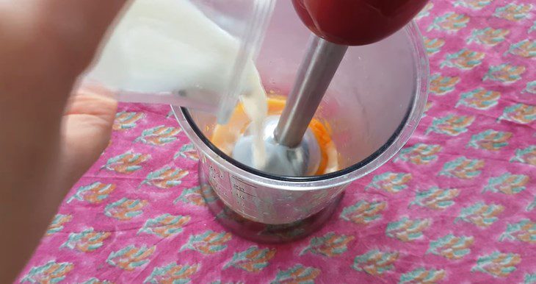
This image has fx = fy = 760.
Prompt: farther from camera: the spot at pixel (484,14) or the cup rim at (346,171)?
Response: spot at pixel (484,14)

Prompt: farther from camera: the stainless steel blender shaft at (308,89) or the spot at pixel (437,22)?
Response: spot at pixel (437,22)

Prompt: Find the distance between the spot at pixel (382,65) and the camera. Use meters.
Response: 0.467

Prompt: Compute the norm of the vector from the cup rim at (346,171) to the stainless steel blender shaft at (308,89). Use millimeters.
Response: 50

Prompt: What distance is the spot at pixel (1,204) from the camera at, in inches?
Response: 12.2

